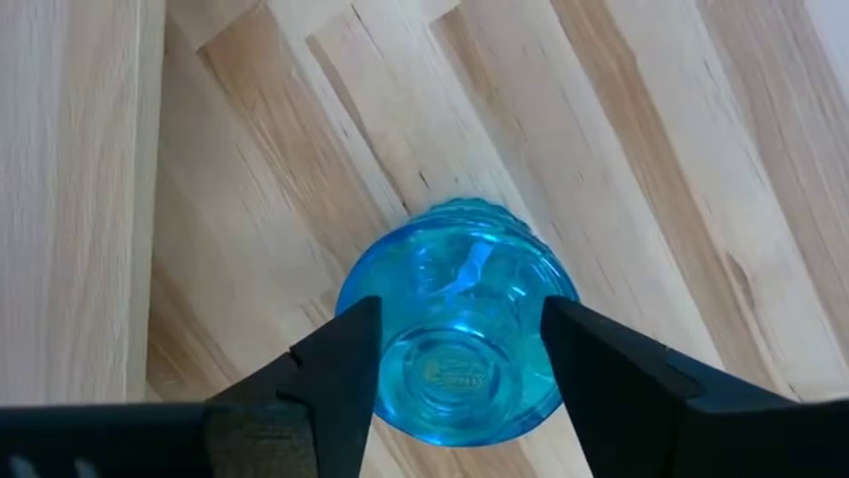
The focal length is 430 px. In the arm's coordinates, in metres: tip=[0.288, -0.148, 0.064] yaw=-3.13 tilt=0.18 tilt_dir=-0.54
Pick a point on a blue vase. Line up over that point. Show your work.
Blue vase: pixel (460, 271)
Where the gripper would land: (474, 311)
Offset right in the image ≈ -0.004 m
Offset up in the image ≈ 0.008 m
Image right, in the arm's axes = (cos(yaw), sin(yaw)) = (cos(-3.13), sin(-3.13)) = (-1.000, -0.012)
Image up, in the arm's axes = (-sin(yaw), cos(yaw)) = (0.012, -1.000)
Move = offset right * image right + offset up * image up = -0.004 * (-1.000, -0.012) + 0.008 * (0.012, -1.000) = (0.004, -0.008) m
Goal = tip + move = (0.288, -0.148) + (0.004, -0.008) = (0.292, -0.156) m
Length of the move = sqrt(0.004^2 + (-0.008)^2) = 0.009 m
Already lined up (within 0.02 m)? 0.009 < 0.02, so yes
